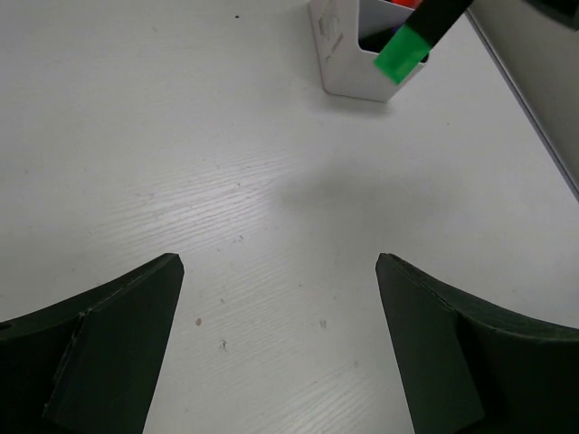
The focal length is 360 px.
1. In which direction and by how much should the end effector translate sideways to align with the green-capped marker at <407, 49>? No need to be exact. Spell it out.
nine centimetres right
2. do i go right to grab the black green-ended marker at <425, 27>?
yes
